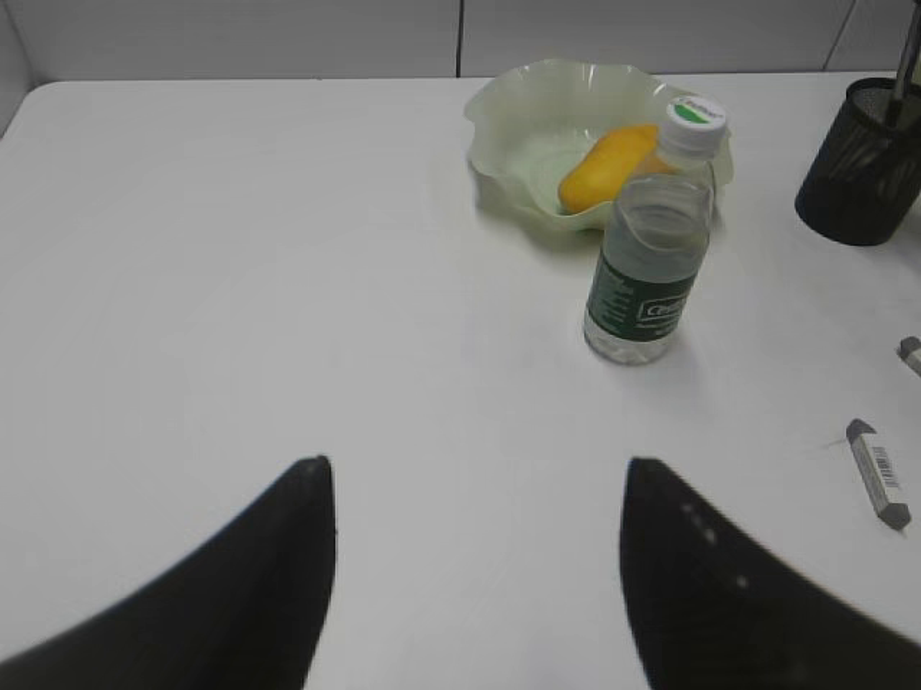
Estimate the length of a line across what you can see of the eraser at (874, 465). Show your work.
Physical size ≈ 6.6 cm
Edges: (856, 418), (900, 531)
Apparent size = √((900 - 856)² + (531 - 418)²) = 121 px
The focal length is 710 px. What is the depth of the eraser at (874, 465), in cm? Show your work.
Depth = focal length × physical size / apparent size = 710 × 6.6 / 121 = 38.7 cm
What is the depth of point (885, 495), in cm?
38.6
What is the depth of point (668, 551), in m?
0.095
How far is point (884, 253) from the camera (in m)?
0.552
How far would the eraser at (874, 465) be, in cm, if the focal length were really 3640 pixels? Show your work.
Depth = focal length × physical size / apparent size = 3640 × 6.6 / 121 = 198.5 cm
